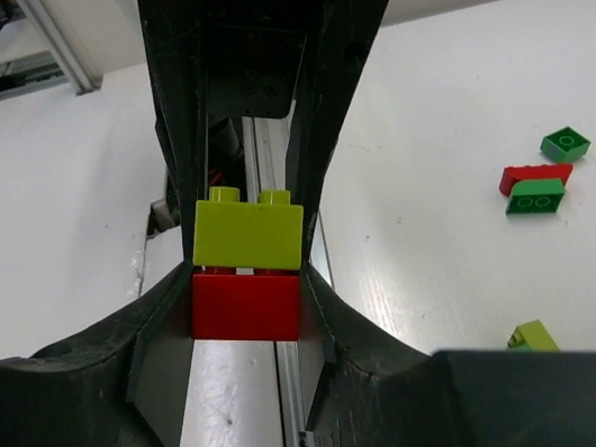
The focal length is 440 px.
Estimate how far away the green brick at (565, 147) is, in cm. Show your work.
Real size ≈ 4.0 cm
Edge pixels: (548, 135), (580, 158)
Apparent size = √((580 - 548)² + (158 - 135)²) = 39 px
Depth = focal length · real size / apparent size = 440 · 4.0 / 39 = 45.1 cm
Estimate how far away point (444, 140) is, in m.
0.54
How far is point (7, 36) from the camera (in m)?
1.05
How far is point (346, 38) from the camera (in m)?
0.14
